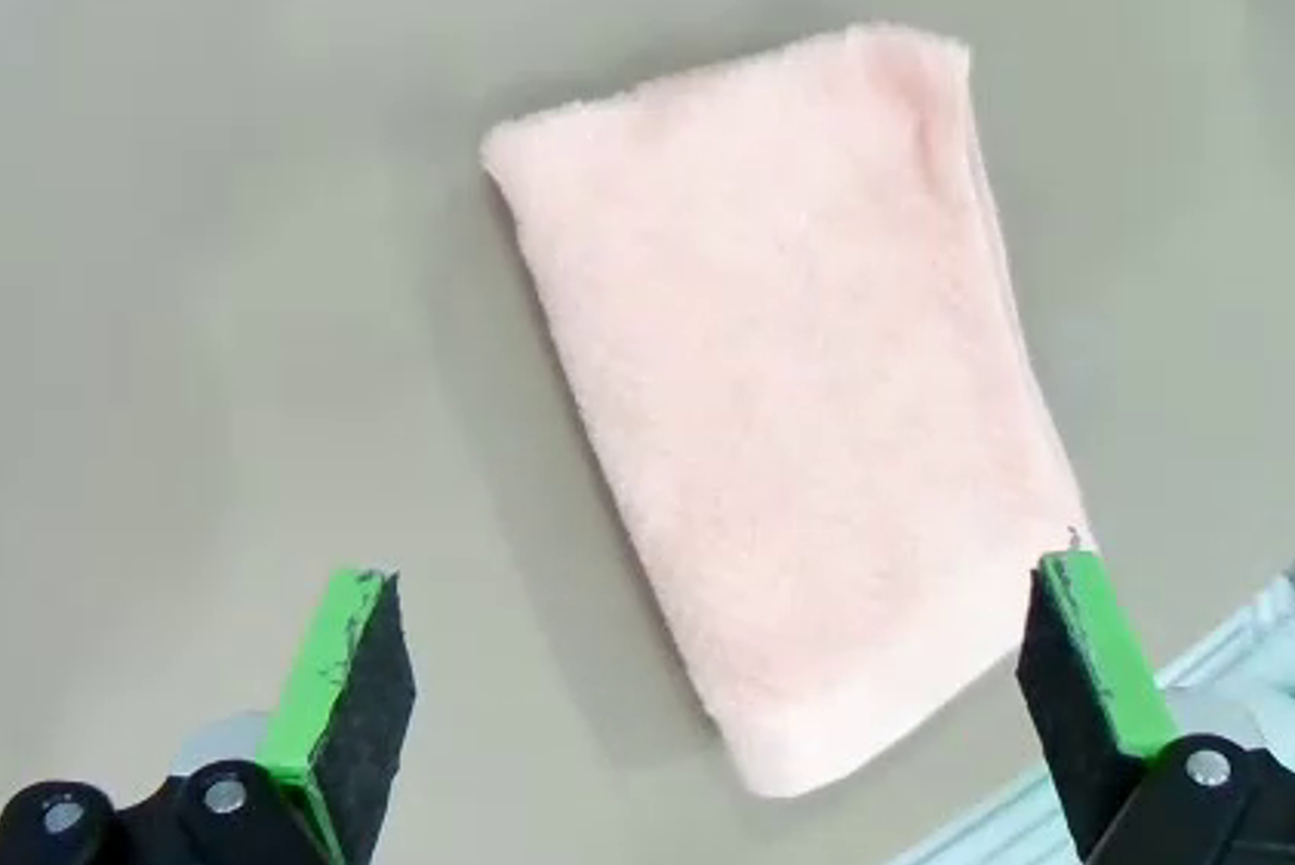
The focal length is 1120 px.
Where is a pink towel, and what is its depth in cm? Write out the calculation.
Position in the image: (761, 238)
Edges: (711, 69), (949, 693)
Apparent size = sqrt((949 - 711)^2 + (693 - 69)^2) = 668 px
Real size: about 25.8 cm
Depth = focal length * real size / apparent size = 1120 * 25.8 / 668 = 43.3 cm
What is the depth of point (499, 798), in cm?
39.2
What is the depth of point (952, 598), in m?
0.424
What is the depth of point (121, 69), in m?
0.355
